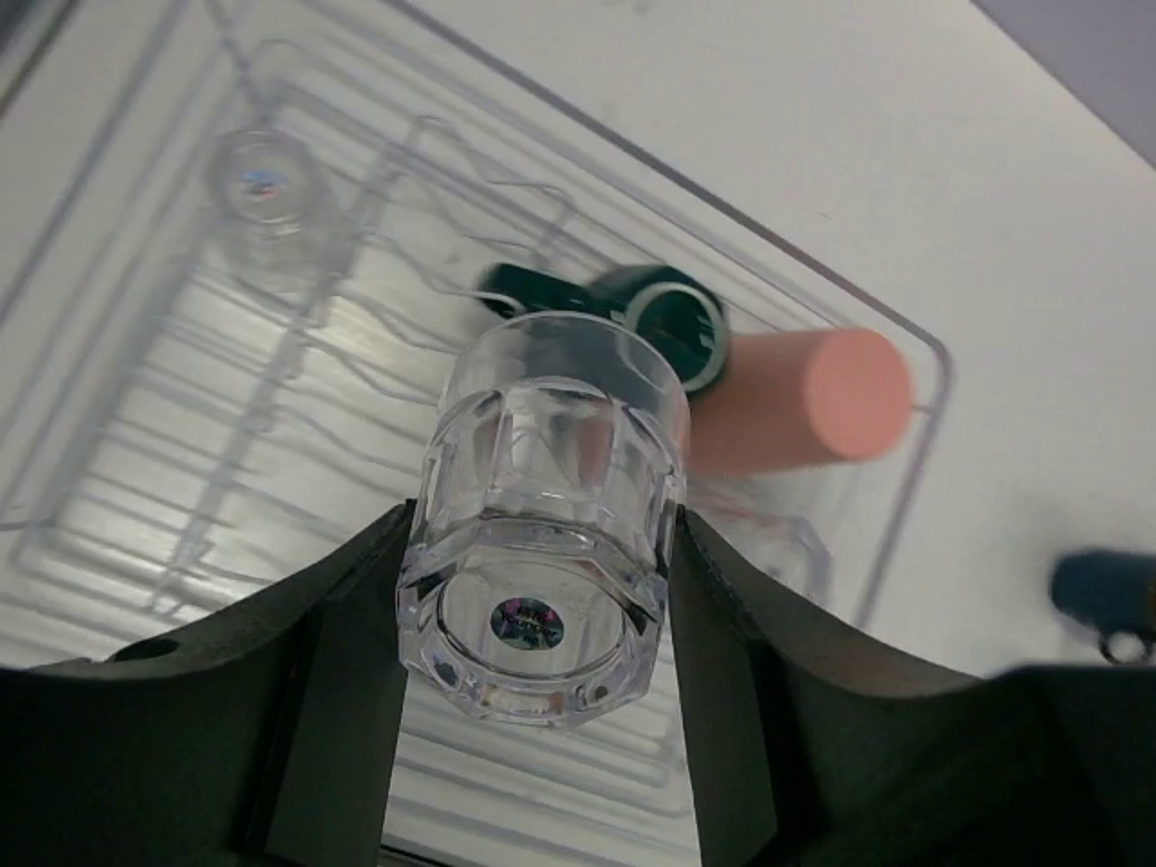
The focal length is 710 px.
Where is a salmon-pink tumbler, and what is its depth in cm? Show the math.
Location: (804, 398)
Edges: (794, 333), (802, 465)
Size in the image = √((802 - 794)² + (465 - 333)²) = 132 px
True size ≈ 6.2 cm
Depth = focal length · true size / size in the image = 710 · 6.2 / 132 = 33.3 cm
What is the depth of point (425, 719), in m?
0.402
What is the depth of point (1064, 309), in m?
0.569
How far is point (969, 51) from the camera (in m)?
0.542
